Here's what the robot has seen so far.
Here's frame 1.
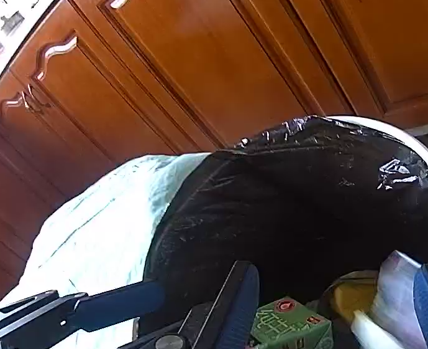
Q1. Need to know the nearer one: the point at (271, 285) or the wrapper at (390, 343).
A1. the wrapper at (390, 343)

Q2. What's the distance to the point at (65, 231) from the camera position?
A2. 69.6 centimeters

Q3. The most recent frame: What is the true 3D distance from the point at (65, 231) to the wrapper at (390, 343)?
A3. 64.8 centimeters

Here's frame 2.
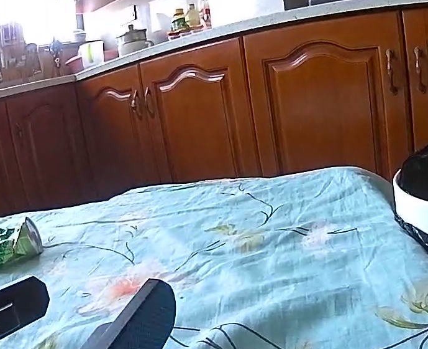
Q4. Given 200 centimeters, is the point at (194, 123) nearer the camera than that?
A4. yes

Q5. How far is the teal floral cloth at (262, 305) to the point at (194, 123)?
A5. 106.7 centimeters

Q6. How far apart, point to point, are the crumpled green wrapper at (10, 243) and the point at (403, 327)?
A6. 42.6 centimeters

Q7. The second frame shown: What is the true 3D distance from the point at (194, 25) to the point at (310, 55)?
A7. 95.0 centimeters

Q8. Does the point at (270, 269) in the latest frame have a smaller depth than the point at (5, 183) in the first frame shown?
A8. yes

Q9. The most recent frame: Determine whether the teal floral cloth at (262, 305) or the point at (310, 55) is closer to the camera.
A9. the teal floral cloth at (262, 305)

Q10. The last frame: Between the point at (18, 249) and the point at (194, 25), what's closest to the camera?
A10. the point at (18, 249)

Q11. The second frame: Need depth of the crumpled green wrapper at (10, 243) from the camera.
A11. 41.6 centimeters

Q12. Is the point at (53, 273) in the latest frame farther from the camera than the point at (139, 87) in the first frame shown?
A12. no

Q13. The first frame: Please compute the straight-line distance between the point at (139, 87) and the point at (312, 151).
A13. 83.5 centimeters

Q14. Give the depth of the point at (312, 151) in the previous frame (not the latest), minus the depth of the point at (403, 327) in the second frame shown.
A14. 4.5 centimeters

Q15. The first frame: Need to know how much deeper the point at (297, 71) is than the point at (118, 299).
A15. 57.7 centimeters

